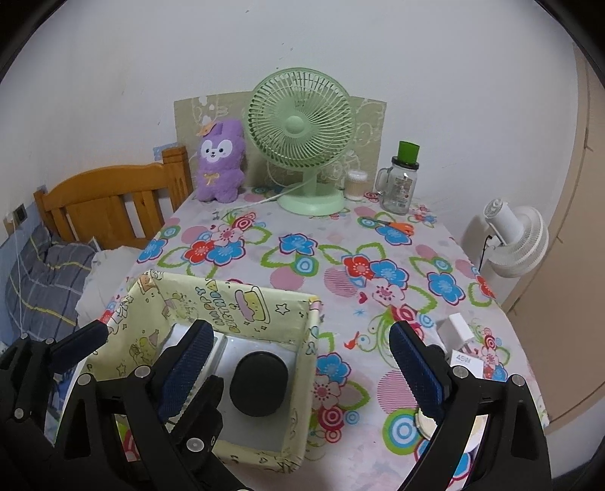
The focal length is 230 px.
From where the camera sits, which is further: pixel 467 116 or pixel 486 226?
pixel 486 226

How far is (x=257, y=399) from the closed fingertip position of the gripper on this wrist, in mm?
121

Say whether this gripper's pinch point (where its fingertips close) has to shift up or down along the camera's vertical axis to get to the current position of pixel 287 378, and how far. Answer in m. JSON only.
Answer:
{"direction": "down", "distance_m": 0.083}

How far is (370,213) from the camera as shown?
547 millimetres

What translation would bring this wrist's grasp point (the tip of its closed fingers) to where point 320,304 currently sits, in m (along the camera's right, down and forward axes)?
(0.017, 0.005, 0.076)

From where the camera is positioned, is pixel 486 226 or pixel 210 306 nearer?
pixel 210 306

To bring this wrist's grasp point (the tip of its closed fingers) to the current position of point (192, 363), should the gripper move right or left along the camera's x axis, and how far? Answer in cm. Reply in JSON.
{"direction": "left", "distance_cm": 4.7}

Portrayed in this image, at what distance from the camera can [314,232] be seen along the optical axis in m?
0.469

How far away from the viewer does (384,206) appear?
0.561 metres

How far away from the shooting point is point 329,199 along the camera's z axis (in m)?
0.550

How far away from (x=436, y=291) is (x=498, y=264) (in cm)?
50.1

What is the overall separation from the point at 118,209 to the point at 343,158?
30.90 inches

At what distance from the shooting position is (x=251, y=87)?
0.477 m

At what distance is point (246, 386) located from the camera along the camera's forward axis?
0.649 ft

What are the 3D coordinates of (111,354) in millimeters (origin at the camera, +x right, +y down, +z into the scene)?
(-180, 91, 153)

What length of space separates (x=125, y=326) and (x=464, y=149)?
90.3 cm

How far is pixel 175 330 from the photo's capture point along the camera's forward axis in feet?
0.858

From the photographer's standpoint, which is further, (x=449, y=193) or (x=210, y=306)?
(x=449, y=193)

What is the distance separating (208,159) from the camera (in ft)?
1.677

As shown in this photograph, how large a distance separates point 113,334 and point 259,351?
15.5cm

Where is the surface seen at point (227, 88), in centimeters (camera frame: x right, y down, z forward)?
(-19.3, -45.1, 47.1)

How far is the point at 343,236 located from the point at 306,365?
1.107ft

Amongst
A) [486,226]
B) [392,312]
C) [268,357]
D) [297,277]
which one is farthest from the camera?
[486,226]

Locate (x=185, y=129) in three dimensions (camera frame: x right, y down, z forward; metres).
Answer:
(-0.330, -0.371, 0.532)

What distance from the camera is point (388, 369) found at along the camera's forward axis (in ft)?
0.805

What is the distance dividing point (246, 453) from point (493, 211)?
2.754 ft

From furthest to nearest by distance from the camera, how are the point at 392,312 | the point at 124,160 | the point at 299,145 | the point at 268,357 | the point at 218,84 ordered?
1. the point at 124,160
2. the point at 218,84
3. the point at 299,145
4. the point at 392,312
5. the point at 268,357
